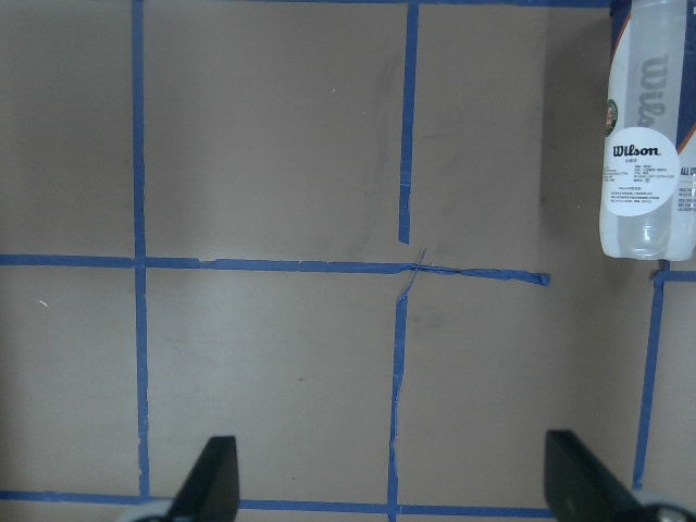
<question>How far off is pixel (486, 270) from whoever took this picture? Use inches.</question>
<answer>Around 18.4 inches.</answer>
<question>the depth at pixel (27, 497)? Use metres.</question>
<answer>The depth is 0.502 metres.</answer>
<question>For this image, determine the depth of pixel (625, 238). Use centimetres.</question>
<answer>The camera is 40.5 centimetres from pixel (625, 238).</answer>
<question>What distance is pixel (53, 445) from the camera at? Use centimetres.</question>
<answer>Close to 49.4 centimetres.</answer>
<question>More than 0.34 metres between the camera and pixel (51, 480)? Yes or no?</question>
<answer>yes</answer>
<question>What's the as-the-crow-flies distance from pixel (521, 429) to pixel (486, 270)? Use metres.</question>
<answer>About 0.160 metres apart.</answer>
